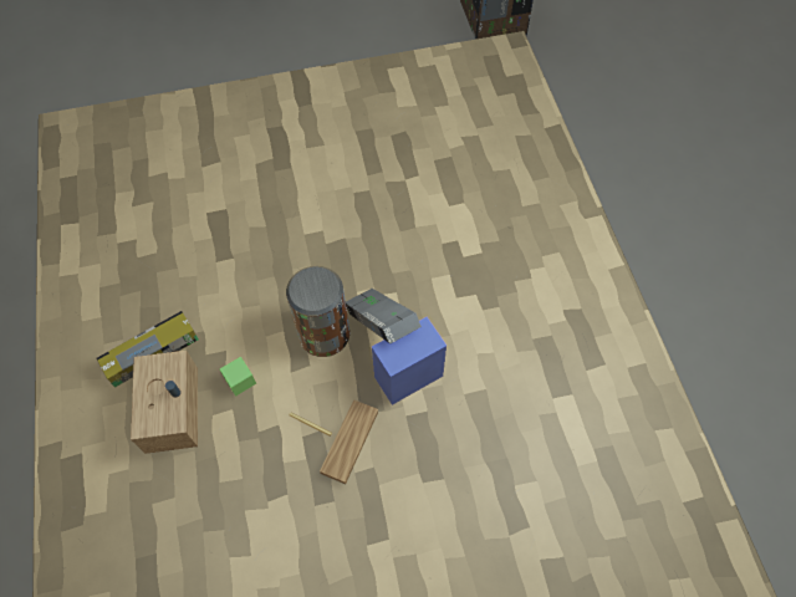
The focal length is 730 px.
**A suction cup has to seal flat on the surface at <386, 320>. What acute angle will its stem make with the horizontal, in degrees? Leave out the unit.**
46

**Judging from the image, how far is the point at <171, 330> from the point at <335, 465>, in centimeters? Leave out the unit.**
27.1

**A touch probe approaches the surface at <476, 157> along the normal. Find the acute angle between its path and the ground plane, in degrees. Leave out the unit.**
90

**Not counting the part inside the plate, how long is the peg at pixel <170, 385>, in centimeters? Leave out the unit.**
2.4

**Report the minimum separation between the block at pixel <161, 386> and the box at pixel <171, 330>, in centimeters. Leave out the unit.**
0.6

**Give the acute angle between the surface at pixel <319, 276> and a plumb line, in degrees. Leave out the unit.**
90

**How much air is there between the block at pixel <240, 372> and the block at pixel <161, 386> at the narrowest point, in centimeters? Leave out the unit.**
3.3

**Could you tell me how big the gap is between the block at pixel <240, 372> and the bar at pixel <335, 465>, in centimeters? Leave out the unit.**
12.3

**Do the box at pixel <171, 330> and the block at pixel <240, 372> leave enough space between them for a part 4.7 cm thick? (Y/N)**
Y.

